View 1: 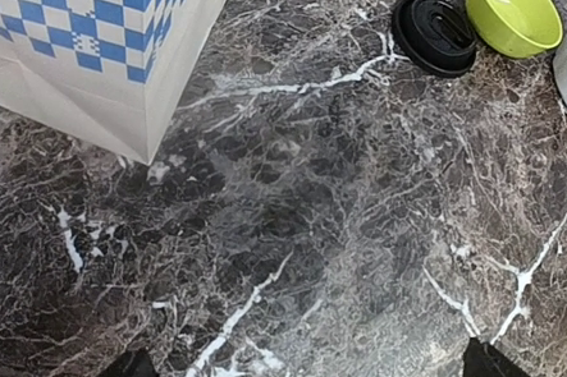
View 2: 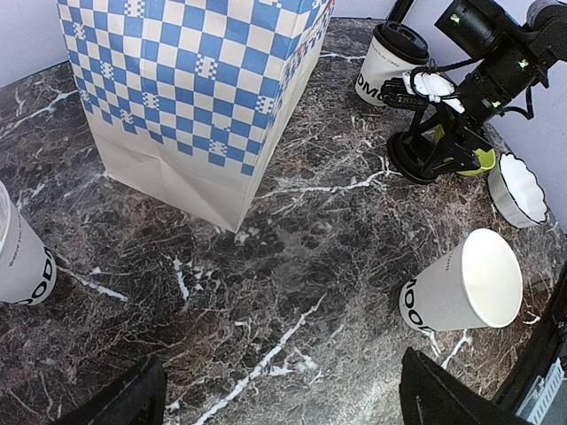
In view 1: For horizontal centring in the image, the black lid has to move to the left.
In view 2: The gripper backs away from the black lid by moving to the left.
